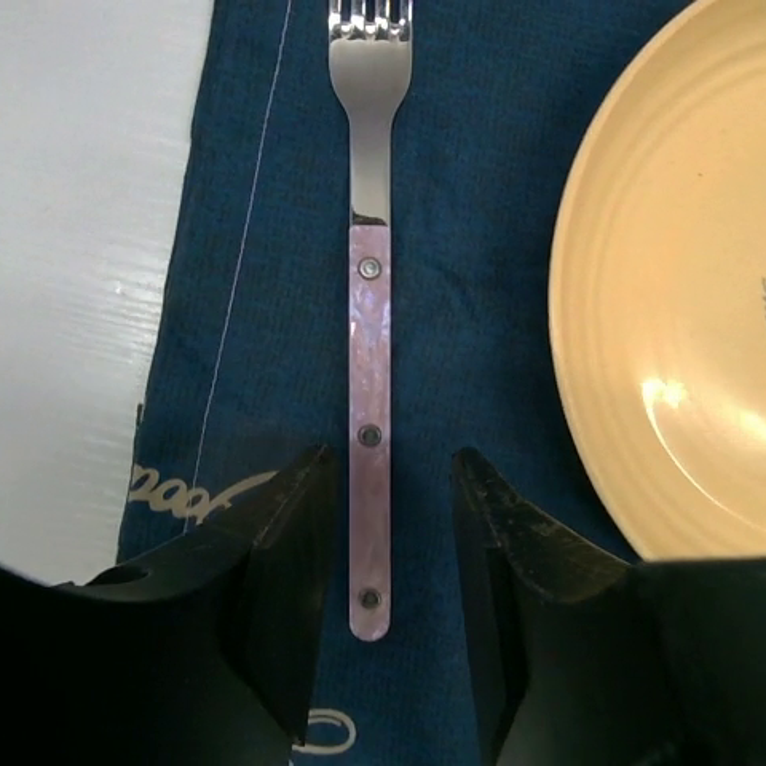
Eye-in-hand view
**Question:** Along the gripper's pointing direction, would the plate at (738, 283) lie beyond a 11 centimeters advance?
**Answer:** no

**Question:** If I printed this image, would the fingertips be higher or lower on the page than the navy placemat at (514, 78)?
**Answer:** lower

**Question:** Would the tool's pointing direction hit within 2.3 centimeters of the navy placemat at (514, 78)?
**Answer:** no

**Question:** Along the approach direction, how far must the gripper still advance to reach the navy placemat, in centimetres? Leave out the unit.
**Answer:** 10.5

